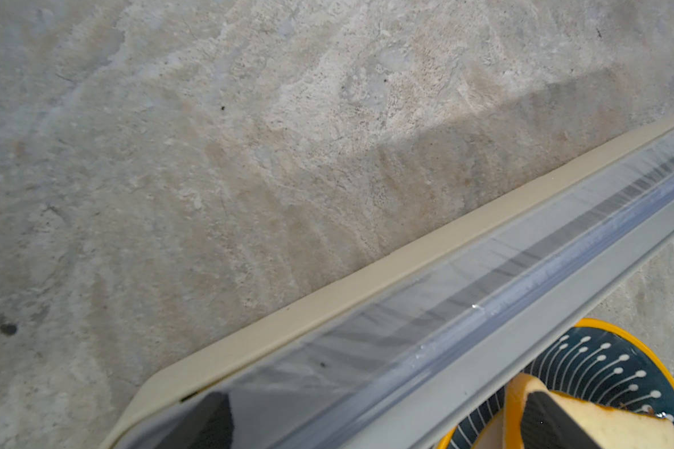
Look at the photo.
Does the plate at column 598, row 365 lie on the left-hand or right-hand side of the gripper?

right

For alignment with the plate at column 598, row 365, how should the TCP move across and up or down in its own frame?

Right 0.123 metres, then down 0.091 metres.

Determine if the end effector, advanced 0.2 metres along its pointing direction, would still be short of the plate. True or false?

False.

